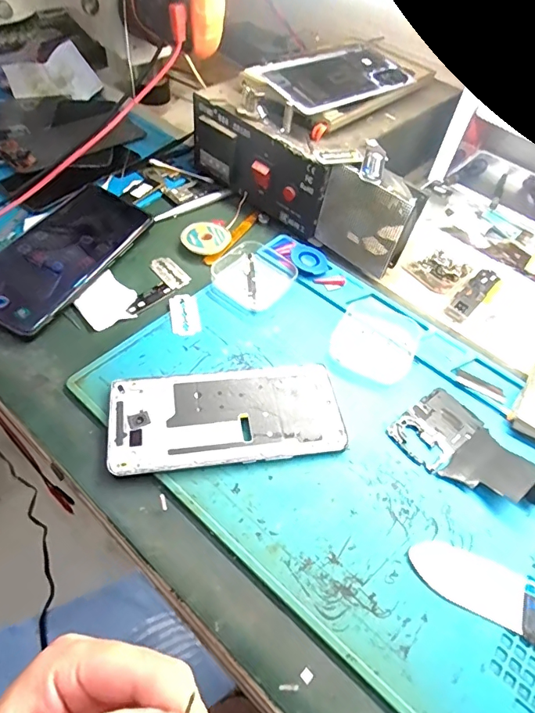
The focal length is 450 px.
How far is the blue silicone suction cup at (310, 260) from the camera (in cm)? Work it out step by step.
Edge pixels: (291, 260), (327, 260)
Actual size across the view: about 3.4 cm
Size in pixels = 327 - 291 = 36 px
Distance from the camera = focal length * actual size / size in pixels = 450 * 3.4 / 36 = 42.5 cm
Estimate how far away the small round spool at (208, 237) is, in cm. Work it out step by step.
Edge pixels: (180, 238), (231, 238)
Actual size across the view: about 4.9 cm
Size in pixels = 231 - 180 = 51 px
Distance from the camera = focal length * actual size / size in pixels = 450 * 4.9 / 51 = 43.2 cm
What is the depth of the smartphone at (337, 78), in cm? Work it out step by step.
Edge pixels: (262, 73), (413, 81)
Actual size across the view: about 14.1 cm
Size in pixels = sqrt((413 - 262)^2 + (81 - 73)^2) = 151 px
Distance from the camera = focal length * actual size / size in pixels = 450 * 14.1 / 151 = 42.0 cm
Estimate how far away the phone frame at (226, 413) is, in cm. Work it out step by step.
Edge pixels: (107, 432), (339, 407)
Actual size across the view: about 16.2 cm
Size in pixels = sqrt((339 - 107)^2 + (432 - 407)^2) = 233 px
Distance from the camera = focal length * actual size / size in pixels = 450 * 16.2 / 233 = 31.3 cm
